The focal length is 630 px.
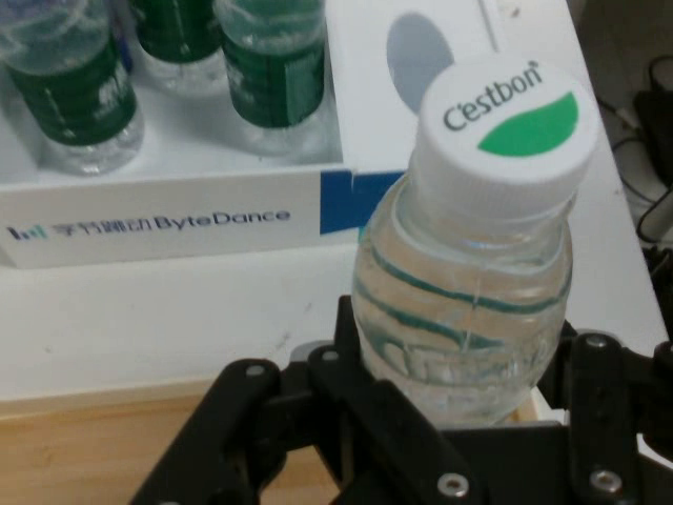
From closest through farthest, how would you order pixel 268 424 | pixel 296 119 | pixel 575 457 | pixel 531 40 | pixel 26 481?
pixel 575 457 → pixel 268 424 → pixel 26 481 → pixel 296 119 → pixel 531 40

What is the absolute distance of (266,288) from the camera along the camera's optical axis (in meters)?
0.379

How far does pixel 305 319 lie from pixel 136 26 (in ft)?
0.711

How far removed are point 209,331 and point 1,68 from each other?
19.0 cm

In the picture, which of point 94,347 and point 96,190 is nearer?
point 96,190

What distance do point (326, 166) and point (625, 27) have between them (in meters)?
1.254

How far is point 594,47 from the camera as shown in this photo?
130.6 cm

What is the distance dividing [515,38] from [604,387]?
43.4 cm

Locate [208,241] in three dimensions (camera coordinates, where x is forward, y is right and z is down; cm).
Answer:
(37.4, -7.6, -0.6)

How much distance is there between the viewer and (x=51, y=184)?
317 mm

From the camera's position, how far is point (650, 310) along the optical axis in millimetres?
386

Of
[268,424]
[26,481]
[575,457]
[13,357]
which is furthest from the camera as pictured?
[13,357]

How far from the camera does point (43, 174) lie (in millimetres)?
411

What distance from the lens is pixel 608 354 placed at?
0.448 ft

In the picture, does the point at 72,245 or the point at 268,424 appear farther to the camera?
the point at 72,245

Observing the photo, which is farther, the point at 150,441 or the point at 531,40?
the point at 531,40

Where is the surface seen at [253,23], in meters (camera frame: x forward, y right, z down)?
(0.330, -0.043, -0.118)

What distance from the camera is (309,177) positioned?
331 mm

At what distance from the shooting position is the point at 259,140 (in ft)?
1.351

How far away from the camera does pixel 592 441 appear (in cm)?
10.7

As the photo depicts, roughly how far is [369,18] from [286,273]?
0.164m

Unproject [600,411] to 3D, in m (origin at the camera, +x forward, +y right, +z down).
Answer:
(0.116, 0.048, 0.029)

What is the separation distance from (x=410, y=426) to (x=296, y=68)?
0.284 meters
